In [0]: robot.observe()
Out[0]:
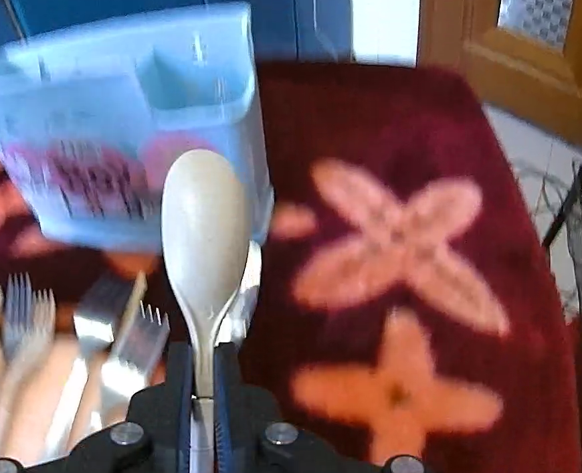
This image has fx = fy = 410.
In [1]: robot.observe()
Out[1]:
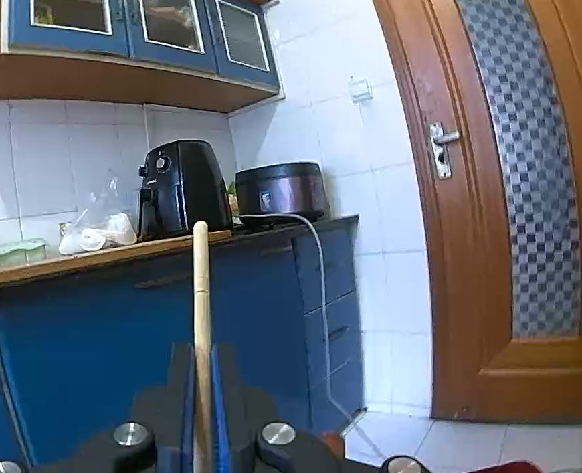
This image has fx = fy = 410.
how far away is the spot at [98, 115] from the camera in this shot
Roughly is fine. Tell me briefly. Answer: Roughly 1238 mm from the viewpoint.
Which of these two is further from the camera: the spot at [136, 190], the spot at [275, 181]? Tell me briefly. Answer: The spot at [275, 181], I'd say.
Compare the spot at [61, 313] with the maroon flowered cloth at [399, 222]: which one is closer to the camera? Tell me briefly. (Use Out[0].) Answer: The spot at [61, 313] is closer.
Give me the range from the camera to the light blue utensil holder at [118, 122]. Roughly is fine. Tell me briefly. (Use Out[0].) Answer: Its depth is about 200 mm.
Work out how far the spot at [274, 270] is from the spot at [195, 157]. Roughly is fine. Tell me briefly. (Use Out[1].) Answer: Estimated: 394 mm.
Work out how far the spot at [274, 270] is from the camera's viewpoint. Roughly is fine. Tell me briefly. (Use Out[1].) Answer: 1113 mm or so.
